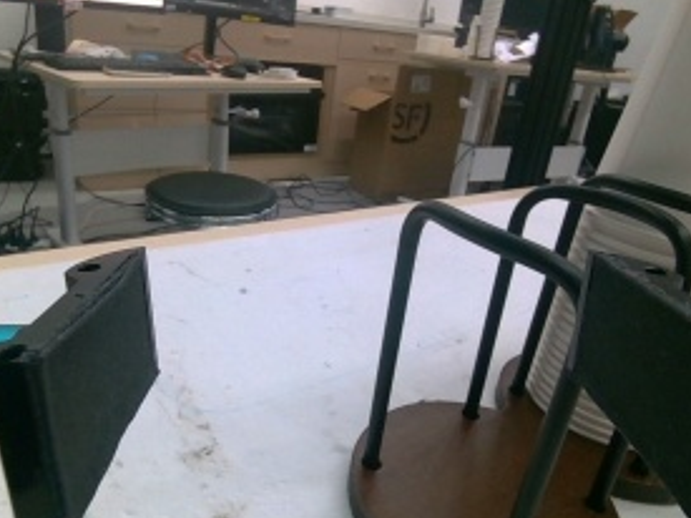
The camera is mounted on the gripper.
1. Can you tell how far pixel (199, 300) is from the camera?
36.3 centimeters.
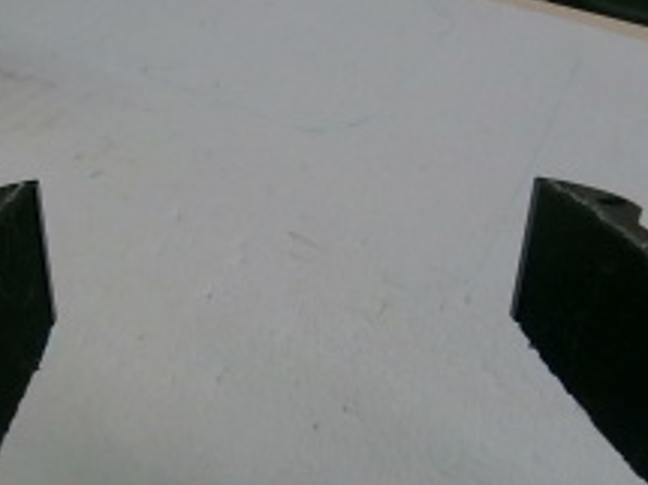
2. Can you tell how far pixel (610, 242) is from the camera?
9.5 centimeters.
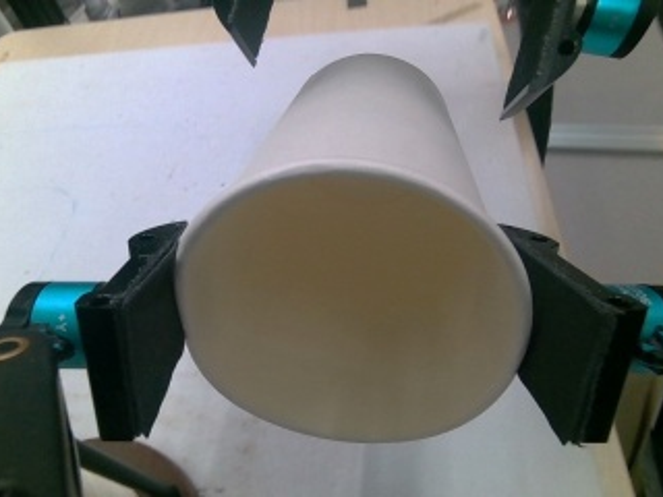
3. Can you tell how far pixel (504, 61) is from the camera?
35.7 centimeters.
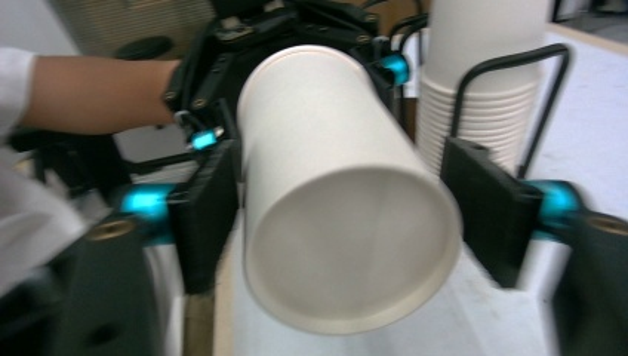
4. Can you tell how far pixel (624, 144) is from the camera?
28.6 centimeters.
